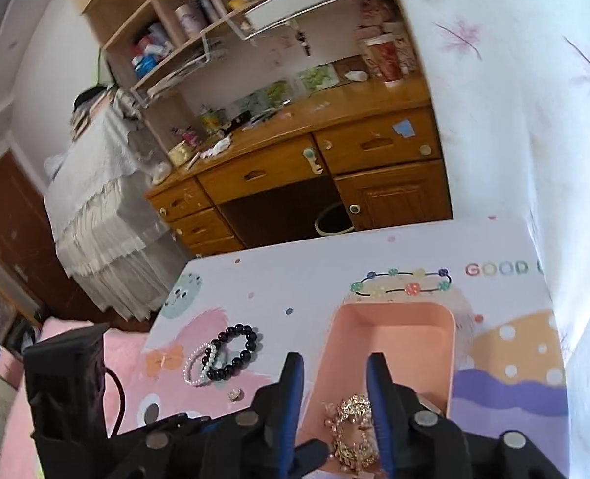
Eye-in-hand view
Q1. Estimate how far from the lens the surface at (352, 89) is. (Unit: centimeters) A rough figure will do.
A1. 98 cm

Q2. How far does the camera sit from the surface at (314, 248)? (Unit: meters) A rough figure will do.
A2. 0.49 m

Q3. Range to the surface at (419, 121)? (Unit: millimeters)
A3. 686 mm

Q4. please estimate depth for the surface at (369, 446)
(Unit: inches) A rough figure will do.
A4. 8 in

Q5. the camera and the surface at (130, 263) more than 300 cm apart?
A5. No

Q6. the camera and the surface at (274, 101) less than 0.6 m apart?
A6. No

